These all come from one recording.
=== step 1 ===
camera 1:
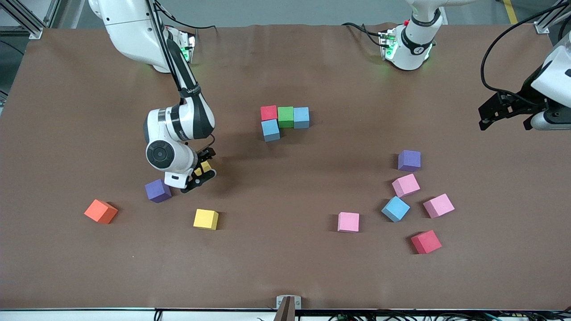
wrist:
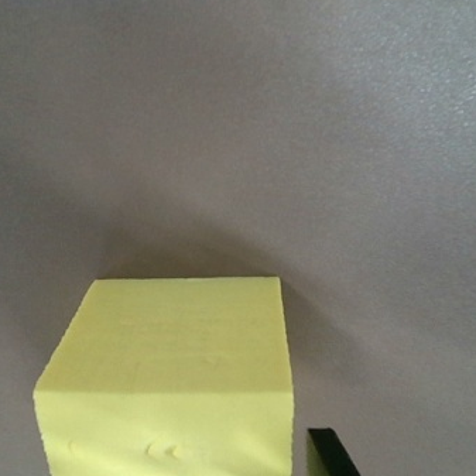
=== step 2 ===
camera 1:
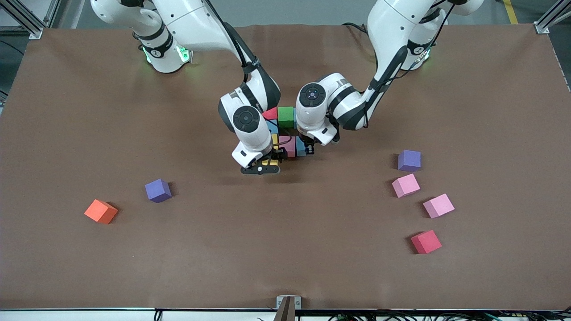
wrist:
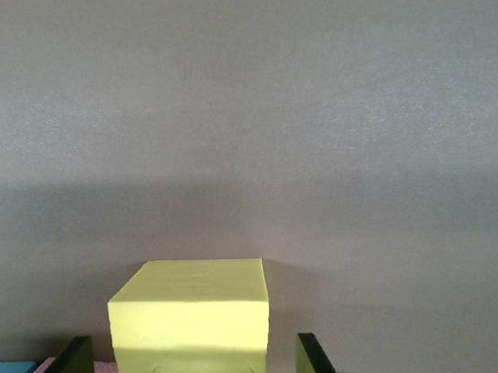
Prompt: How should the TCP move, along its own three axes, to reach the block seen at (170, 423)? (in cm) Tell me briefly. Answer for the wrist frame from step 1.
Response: The block seen at (170, 423) is 0.8 centimeters right, 1.9 centimeters up and 3.0 centimeters back.

